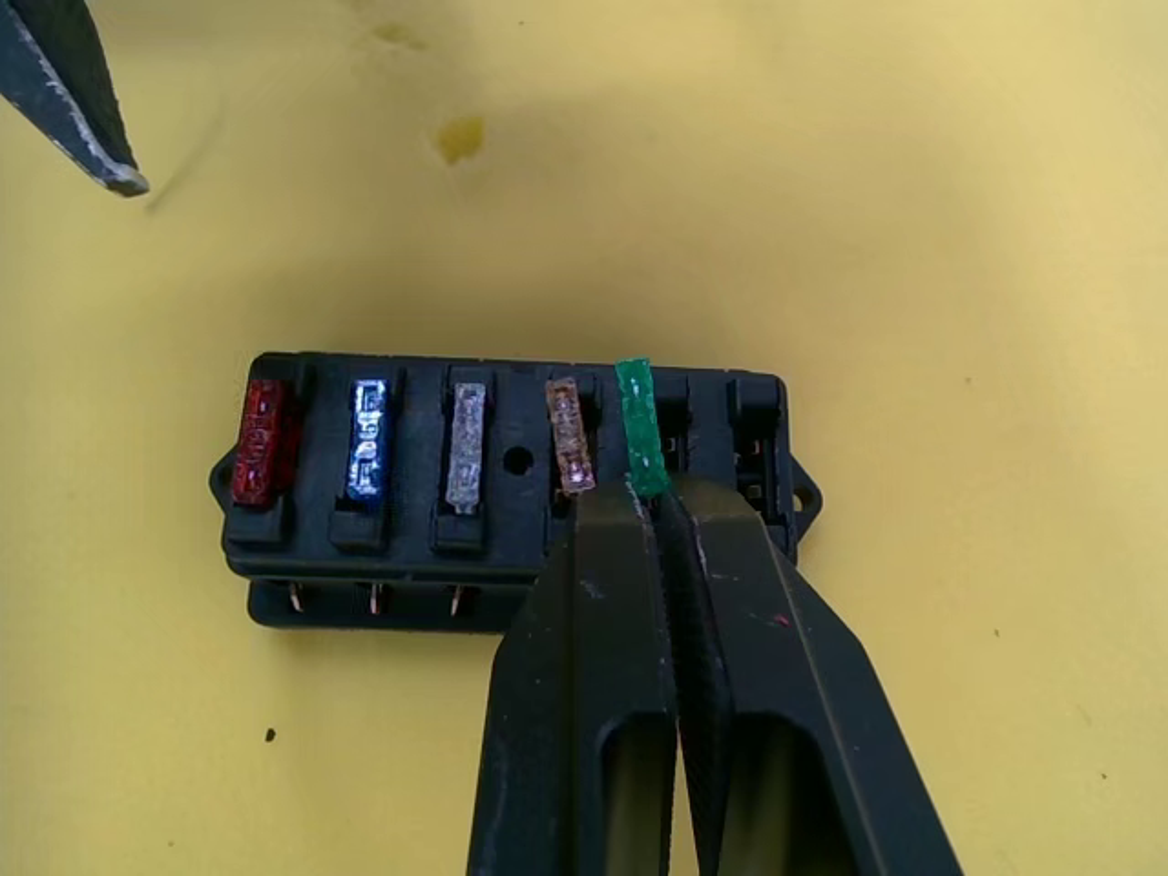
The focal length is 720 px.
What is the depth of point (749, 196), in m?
0.159
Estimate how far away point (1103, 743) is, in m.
0.129
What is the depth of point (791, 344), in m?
0.149
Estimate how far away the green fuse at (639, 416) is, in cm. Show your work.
Actual span ≈ 2.0 cm
Edges: (630, 360), (652, 497)
Apparent span = √((652 − 630)² + (497 − 360)²) = 139 px
Distance = focal length × actual span / apparent span = 720 × 2.0 / 139 = 10.4 cm
